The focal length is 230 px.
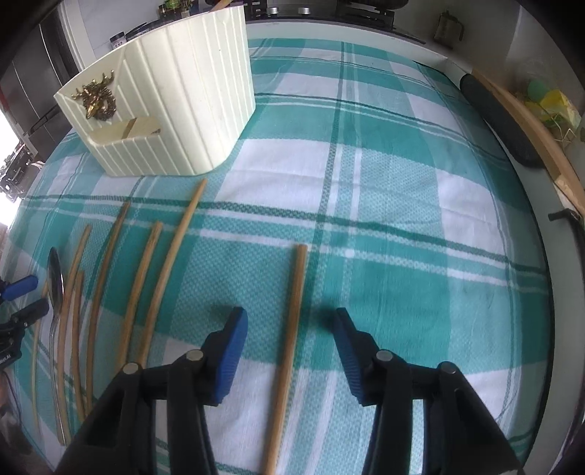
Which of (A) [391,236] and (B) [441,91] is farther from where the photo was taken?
(B) [441,91]

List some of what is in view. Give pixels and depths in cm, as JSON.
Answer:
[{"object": "lone wooden chopstick", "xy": [292, 314], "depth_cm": 12.5}]

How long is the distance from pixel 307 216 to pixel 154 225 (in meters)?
0.115

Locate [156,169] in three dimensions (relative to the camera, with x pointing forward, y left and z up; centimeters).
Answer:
(16.3, 11.6, 7.3)

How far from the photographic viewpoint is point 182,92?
10.1 centimetres

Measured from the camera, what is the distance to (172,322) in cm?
12.3

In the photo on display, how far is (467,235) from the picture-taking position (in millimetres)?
141

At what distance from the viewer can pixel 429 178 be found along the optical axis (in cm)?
16.4

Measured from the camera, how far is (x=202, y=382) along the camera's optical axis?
0.066 metres

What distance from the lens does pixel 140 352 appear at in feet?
0.368

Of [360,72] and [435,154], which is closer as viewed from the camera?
[435,154]

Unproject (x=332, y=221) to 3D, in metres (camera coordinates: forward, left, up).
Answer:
(0.148, -0.030, 0.021)

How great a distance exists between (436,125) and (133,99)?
0.310 meters

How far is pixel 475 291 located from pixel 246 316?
0.163 meters

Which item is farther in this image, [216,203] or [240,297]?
[216,203]

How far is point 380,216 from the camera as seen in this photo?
149mm

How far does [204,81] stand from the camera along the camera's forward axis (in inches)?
4.16

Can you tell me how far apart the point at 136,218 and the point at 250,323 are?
0.422 feet
